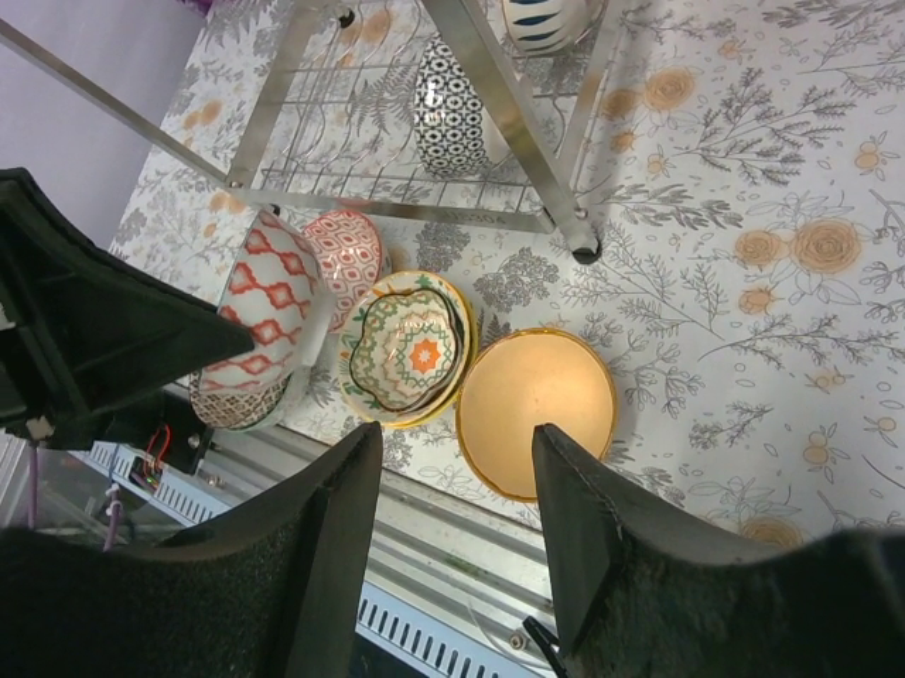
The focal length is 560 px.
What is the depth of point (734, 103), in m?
0.422
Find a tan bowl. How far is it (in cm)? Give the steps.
Pixel: (535, 377)
Edge pixels: (464, 453), (604, 365)
Size in the image = sqrt((604 - 464)^2 + (453 - 365)^2) = 165 px
Real size ≈ 11.1 cm
Distance = focal length * real size / size in the image = 560 * 11.1 / 165 = 37.7 cm
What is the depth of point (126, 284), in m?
0.243
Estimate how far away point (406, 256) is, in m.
0.530
